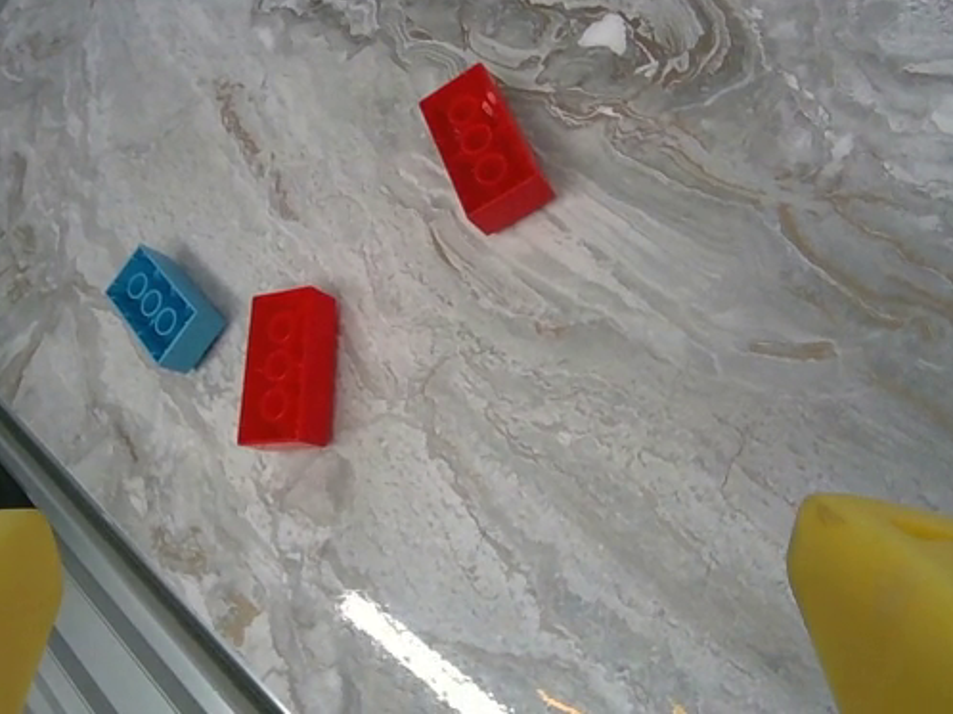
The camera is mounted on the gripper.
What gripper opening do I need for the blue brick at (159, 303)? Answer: 3.7 cm.
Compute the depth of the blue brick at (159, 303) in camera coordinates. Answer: 35.5 cm.
